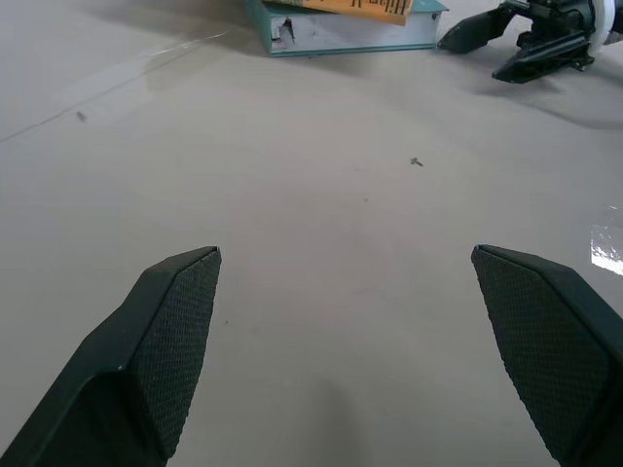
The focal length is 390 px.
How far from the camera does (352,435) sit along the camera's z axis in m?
0.12

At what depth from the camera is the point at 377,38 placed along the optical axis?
0.32m

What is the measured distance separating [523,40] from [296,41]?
20.2cm

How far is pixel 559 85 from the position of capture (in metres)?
0.30

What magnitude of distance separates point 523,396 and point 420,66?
0.28 m

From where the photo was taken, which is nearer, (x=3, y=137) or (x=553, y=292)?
(x=553, y=292)

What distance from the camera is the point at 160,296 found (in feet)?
0.23

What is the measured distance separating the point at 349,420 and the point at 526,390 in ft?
0.20

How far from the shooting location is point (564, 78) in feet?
1.02

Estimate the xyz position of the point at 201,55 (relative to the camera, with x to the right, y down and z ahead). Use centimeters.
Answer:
(-7.9, -12.9, 27.3)

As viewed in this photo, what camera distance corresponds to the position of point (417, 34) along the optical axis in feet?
1.09

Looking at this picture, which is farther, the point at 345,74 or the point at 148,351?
the point at 345,74

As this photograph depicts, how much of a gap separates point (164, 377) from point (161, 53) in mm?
267

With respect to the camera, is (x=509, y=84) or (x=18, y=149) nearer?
(x=18, y=149)

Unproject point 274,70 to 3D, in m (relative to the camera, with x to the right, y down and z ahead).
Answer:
(-0.025, -0.116, 0.269)

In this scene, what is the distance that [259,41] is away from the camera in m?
0.30

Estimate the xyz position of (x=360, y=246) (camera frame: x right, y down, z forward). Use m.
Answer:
(0.022, 0.005, 0.171)

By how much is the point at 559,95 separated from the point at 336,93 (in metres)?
0.18

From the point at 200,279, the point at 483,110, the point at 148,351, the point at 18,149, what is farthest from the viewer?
the point at 483,110

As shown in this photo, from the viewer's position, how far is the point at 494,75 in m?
0.29

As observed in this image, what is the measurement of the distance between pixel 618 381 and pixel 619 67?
40.2cm

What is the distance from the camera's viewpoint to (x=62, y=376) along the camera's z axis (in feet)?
0.18

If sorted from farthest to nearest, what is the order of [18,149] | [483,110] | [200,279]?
[483,110], [18,149], [200,279]
